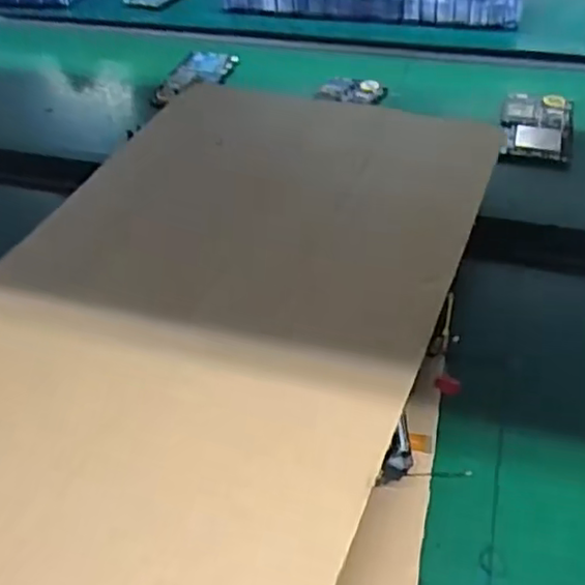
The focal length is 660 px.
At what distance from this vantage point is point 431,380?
1.415ft

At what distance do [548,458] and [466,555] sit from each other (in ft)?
0.284

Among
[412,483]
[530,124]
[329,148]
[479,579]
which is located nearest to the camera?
[479,579]

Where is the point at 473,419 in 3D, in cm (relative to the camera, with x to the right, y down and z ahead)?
(11.2, 7.9, 41.6)

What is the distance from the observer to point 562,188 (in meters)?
0.595

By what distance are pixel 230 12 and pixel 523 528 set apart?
0.719m

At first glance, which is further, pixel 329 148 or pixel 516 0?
pixel 516 0

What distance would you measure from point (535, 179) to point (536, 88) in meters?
0.156

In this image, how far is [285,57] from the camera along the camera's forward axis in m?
0.766

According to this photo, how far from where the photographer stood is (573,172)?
1.986 feet

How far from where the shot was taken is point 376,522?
13.90 inches

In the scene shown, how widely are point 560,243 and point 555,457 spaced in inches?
7.68

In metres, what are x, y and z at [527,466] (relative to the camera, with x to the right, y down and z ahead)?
(0.137, 0.102, 0.393)

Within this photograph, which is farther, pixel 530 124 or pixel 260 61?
pixel 260 61

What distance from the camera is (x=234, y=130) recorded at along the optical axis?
0.553 m

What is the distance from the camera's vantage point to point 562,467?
394mm

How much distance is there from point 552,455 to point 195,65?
1.808 feet

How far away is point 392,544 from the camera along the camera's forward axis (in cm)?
34.5

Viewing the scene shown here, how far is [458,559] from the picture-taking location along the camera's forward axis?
13.72 inches

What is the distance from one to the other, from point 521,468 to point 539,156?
0.327 metres

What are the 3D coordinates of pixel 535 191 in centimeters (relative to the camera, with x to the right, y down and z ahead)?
(21.3, -8.9, 58.9)

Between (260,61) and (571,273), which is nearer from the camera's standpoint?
(571,273)

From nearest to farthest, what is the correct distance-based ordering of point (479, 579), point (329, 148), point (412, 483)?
point (479, 579), point (412, 483), point (329, 148)
